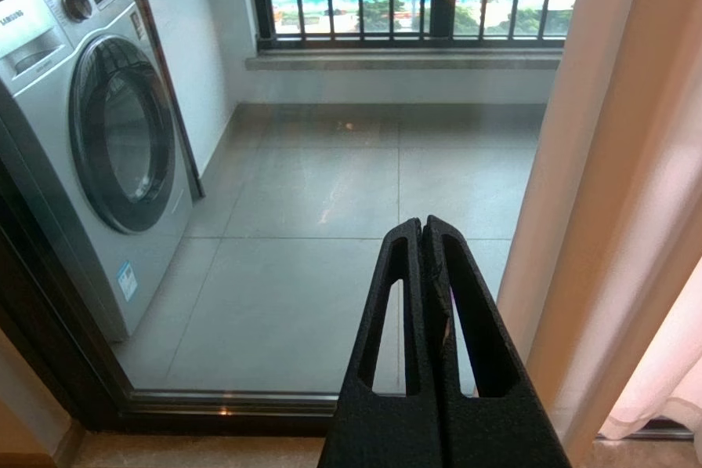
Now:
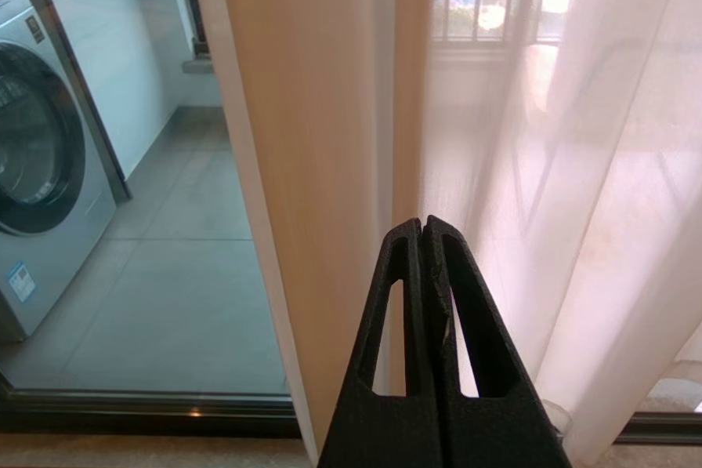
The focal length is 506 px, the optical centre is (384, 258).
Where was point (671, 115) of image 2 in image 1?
out of view
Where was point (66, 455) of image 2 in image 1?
[193, 457]
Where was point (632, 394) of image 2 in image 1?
out of view
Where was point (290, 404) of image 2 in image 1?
hidden
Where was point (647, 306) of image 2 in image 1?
out of view
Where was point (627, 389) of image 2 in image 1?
out of view
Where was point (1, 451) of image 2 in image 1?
[125, 453]
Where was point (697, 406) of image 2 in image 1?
out of view
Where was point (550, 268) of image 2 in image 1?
out of view
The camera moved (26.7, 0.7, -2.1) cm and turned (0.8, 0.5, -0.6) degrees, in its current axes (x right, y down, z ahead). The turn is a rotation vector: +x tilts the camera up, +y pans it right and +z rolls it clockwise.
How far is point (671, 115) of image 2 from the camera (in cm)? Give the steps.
Same point in image 1: out of view, so can't triangulate
Depth by eye ≈ 58.8 cm
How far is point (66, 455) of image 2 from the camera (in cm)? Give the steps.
Same point in image 1: (193, 457)
Lens distortion: small
Without the rotation = (193, 457) rotated by (-0.8, -0.5, 0.6) degrees = (185, 464)
Shift in x = 185 - 66 = 119 px
Pixels from centre = 185 - 384 = -199 px
Depth = (focal length · move right - pixels from centre · move ahead) / shift = (506 · 26.7 - (-199) · (-2.1)) / 119 = (13510.2 - 417.9) / 119 = 13092.3 / 119 = 110.0 cm
